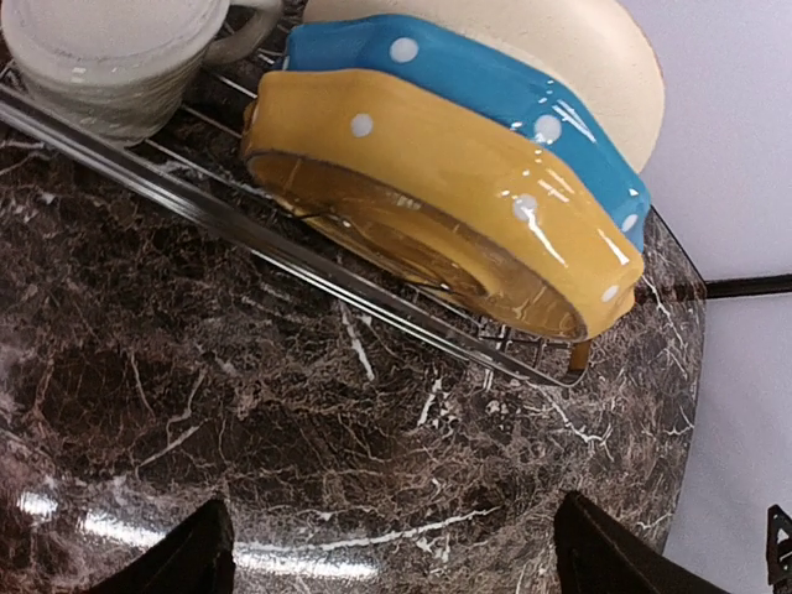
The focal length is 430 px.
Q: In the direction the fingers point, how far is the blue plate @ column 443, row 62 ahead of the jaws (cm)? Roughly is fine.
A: ~6 cm
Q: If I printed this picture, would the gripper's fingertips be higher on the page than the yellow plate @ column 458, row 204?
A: no
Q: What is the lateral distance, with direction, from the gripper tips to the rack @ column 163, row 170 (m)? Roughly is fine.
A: 0.14 m to the left
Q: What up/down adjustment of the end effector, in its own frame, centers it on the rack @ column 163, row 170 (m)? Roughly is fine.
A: 0.07 m up
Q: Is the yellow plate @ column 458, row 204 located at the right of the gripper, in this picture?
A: yes
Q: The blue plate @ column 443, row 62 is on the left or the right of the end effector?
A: right
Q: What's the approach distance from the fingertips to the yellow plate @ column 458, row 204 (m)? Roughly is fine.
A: ~0.04 m
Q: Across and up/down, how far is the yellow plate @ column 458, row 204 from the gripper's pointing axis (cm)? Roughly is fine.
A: 2 cm to the right / 7 cm up
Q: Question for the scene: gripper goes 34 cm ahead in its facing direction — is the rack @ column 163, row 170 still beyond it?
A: no
